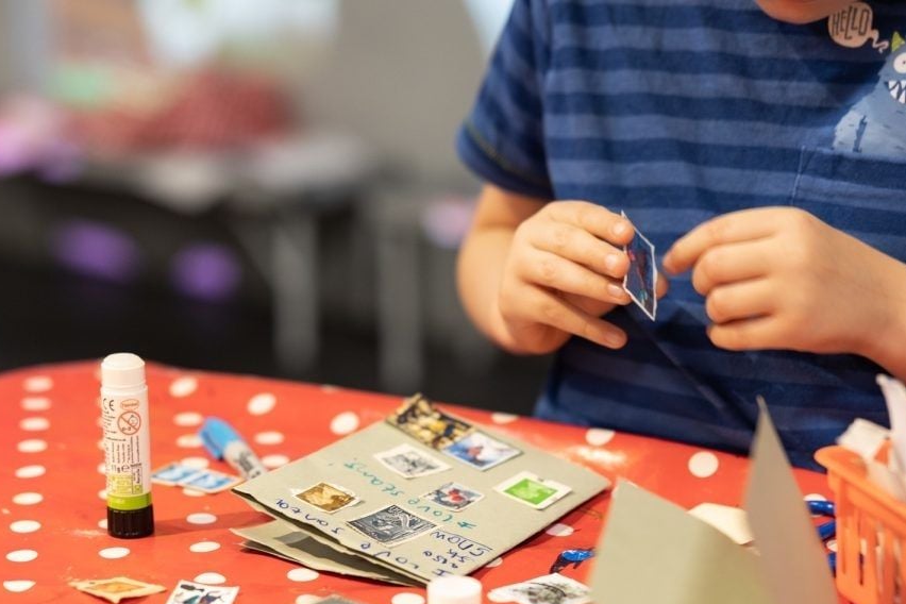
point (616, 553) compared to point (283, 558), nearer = Point (616, 553)
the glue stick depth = 1.22 m
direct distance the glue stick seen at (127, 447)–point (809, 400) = 0.44 m
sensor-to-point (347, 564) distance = 1.19 m
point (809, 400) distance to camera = 1.40 m
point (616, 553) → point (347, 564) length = 0.20 m
